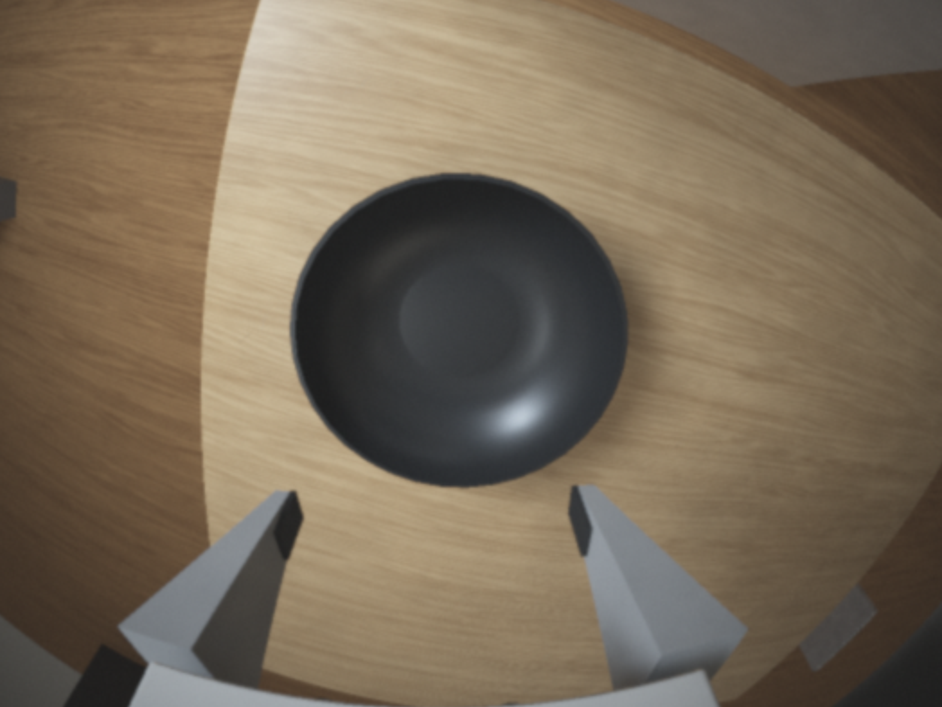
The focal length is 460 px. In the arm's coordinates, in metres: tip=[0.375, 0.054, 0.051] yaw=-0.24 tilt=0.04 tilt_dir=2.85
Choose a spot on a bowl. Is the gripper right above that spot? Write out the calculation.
Bowl: pixel (459, 330)
Where the gripper would land: (451, 340)
Offset right in the image ≈ 0.005 m
Offset up in the image ≈ 0.006 m
Image right, in the arm's axes = (cos(yaw), sin(yaw)) = (cos(-0.24), sin(-0.24)) = (0.971, -0.238)
Image up, in the arm's axes = (-sin(yaw), cos(yaw)) = (0.238, 0.971)
Move = offset right · image right + offset up · image up = 0.005 · (0.971, -0.238) + 0.006 · (0.238, 0.971) = (0.006, 0.005) m
Target = tip + move = (0.375, 0.054) + (0.006, 0.005) = (0.381, 0.059) m
Distance to move = √(0.006² + 0.005²) = 0.008 m
Lined up (within 0.02 m)? 0.008 < 0.02, so yes
